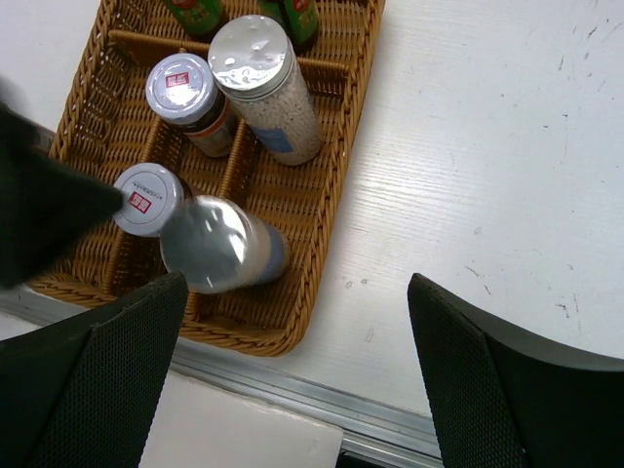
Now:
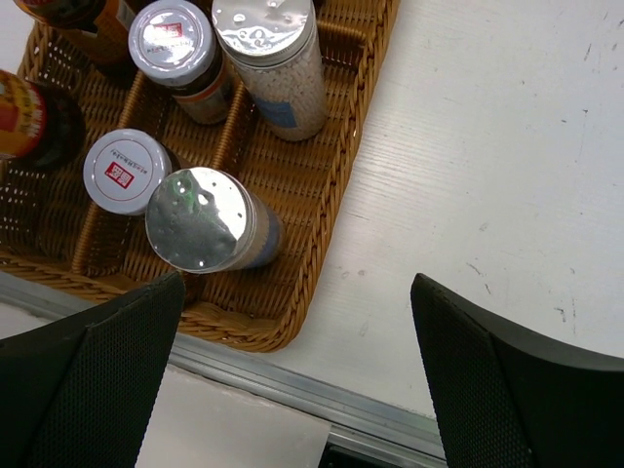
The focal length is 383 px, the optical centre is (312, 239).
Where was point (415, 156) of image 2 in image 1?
[407, 170]
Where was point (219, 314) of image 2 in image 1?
[233, 325]
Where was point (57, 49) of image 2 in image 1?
[90, 104]
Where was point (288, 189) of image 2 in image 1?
[291, 209]
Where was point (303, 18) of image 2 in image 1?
[282, 55]
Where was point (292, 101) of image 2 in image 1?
[284, 128]
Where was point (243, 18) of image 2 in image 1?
[233, 61]
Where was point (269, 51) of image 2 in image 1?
[255, 85]
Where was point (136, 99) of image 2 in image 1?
[154, 140]
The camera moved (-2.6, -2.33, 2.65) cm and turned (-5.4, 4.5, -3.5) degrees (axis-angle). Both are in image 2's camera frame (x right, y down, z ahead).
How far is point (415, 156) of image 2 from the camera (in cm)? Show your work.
Same point in image 1: (407, 170)
Lens distortion: small
Without the rotation = (407, 170) rotated by (5.4, -4.5, 3.5) degrees = (382, 139)
Disparity in x = 382 - 415 = -33 px
Pixels from centre = 382 - 312 = 70 px
Depth = (focal length * move right - pixels from centre * move ahead) / disparity = (383 * (-2.6) - 70 * 2.65) / (-33) = (-995.8 - 185.5) / (-33) = -1181.3 / (-33) = 35.8 cm
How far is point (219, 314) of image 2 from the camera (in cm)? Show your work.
Same point in image 1: (233, 325)
Lens distortion: small
Without the rotation = (233, 325) rotated by (5.4, -4.5, 3.5) degrees = (199, 283)
Disparity in y = 283 - 314 = -31 px
Pixels from centre = 283 - 239 = 44 px
Depth = (focal length * move down - pixels from centre * move ahead) / disparity = (383 * (-2.33) - 44 * 2.65) / (-31) = (-892.39 - 116.6) / (-31) = -1008.99 / (-31) = 32.5 cm
